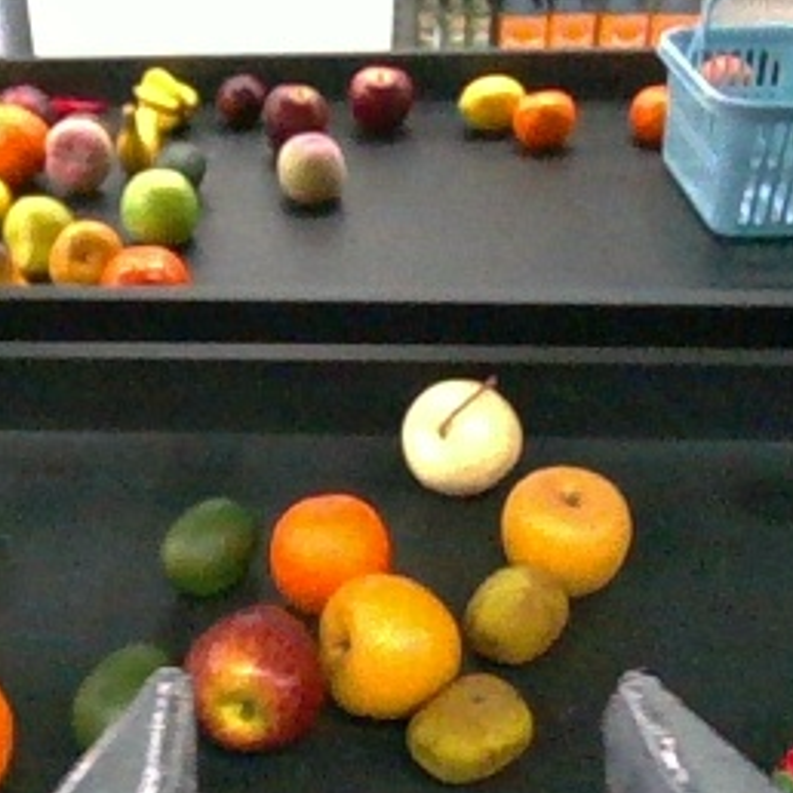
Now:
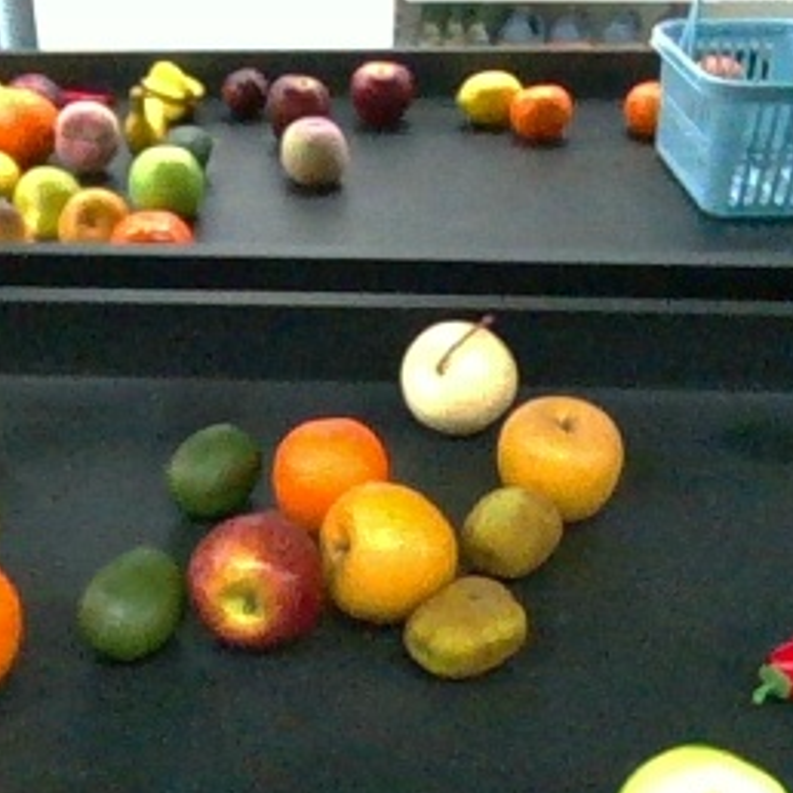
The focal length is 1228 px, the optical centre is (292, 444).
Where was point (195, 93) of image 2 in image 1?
[189, 102]
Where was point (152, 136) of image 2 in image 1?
[144, 156]
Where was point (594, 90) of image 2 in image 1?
[598, 92]
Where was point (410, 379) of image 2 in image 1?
[411, 441]
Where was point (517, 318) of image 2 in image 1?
[521, 371]
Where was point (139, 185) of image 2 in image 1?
[132, 214]
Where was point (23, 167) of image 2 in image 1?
[13, 193]
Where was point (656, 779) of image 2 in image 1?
out of view
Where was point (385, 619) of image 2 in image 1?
[387, 716]
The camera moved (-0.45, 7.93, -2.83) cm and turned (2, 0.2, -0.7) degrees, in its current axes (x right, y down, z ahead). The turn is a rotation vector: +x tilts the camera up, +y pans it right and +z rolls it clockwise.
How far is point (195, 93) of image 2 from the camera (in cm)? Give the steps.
Same point in image 1: (189, 102)
Lens distortion: small
With the camera's turn undone = (189, 102) rotated by (-2, -0.2, 0.7) degrees = (190, 146)
Shift in y = 146 - 93 = 53 px
Pixels from centre = 146 - 444 = -298 px
Depth = (focal length * move down - pixels from centre * move ahead) / shift = (1228 * 7.93 - (-298) * (-2.83)) / 53 = (9738.04 - 843.34) / 53 = 8894.7 / 53 = 167.8 cm
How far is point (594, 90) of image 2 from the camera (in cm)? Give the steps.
Same point in image 1: (598, 92)
Lens distortion: small
With the camera's turn undone = (598, 92) rotated by (-2, -0.2, 0.7) degrees = (595, 142)
Shift in y = 142 - 90 = 52 px
Pixels from centre = 142 - 444 = -302 px
Depth = (focal length * move down - pixels from centre * move ahead) / shift = (1228 * 7.93 - (-302) * (-2.83)) / 52 = (9738.04 - 854.66) / 52 = 8883.38 / 52 = 170.8 cm
